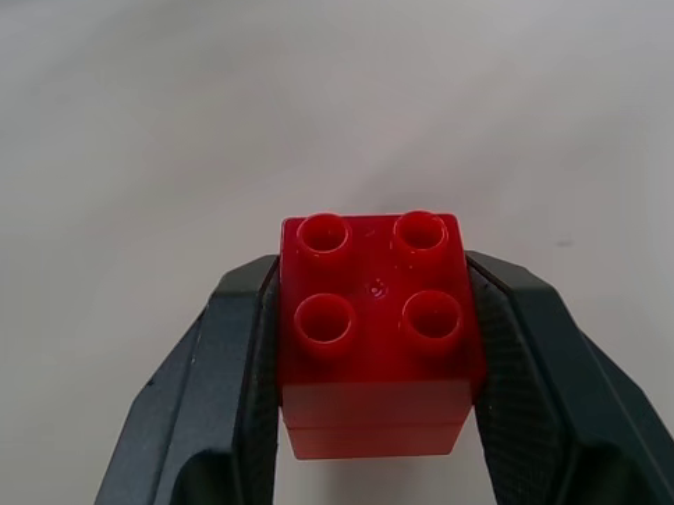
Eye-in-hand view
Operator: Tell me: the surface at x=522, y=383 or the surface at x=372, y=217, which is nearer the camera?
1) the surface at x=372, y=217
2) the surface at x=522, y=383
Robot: 2
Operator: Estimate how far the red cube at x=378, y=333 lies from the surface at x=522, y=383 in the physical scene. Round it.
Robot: 2 cm
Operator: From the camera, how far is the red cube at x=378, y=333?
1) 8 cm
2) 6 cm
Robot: 1
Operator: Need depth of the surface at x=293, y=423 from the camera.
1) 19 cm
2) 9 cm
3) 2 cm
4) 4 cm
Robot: 2
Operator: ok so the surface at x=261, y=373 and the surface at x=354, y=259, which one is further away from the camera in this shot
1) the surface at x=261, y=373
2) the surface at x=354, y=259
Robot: 2
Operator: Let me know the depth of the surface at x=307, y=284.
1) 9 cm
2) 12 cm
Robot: 1
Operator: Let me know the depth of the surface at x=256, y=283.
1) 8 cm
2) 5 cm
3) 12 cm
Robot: 1
